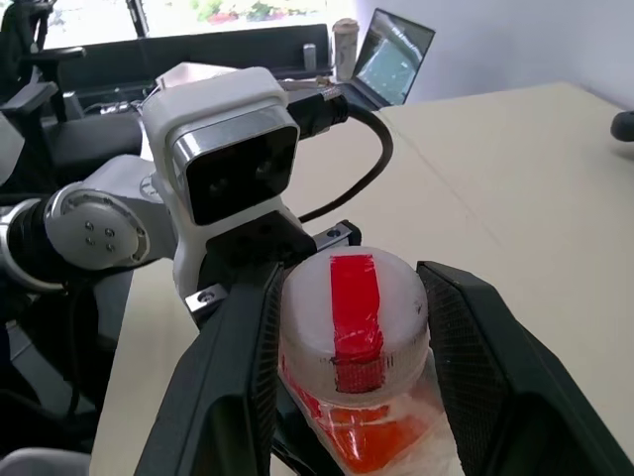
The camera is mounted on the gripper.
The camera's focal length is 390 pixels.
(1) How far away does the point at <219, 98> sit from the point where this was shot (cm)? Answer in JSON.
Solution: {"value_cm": 12.7}
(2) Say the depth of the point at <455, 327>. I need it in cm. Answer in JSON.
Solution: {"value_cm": 7.8}
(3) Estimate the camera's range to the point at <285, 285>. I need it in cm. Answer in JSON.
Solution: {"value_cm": 9.6}
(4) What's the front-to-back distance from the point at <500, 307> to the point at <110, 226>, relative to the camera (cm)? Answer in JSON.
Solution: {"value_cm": 16.0}
